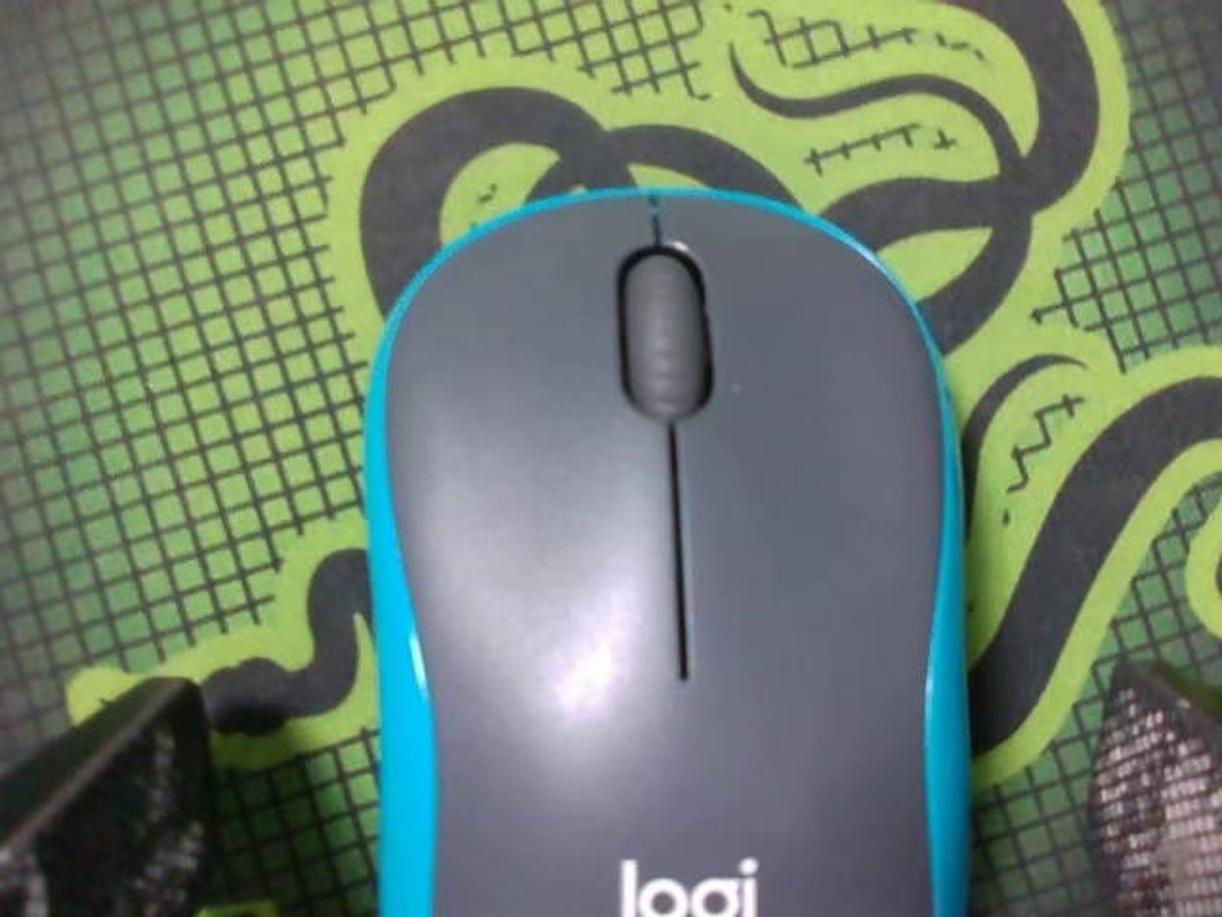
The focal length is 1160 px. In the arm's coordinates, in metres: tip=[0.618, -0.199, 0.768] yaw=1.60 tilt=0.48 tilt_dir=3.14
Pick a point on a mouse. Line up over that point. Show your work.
Mouse: at (669, 575)
Spot straight below the gripper: (637, 751)
Error right in the image ≈ 0.001 m
Error up in the image ≈ 0.018 m
Image right, in the arm's axes = (cos(yaw), sin(yaw)) = (cos(1.60), sin(1.60)) = (-0.029, 1.000)
Image up, in the arm's axes = (-sin(yaw), cos(yaw)) = (-1.000, -0.029)
Move = error right × image right + error up × image up = 0.001 × (-0.029, 1.000) + 0.018 × (-1.000, -0.029) = (-0.018, 0.000) m
New position = tip + move = (0.618, -0.199) + (-0.018, 0.000) = (0.600, -0.199) m
Distance to move = √((-0.018)² + 0.000²) = 0.018 m
Lined up to begin with (within 0.02 m)? 0.018 < 0.02, so yes
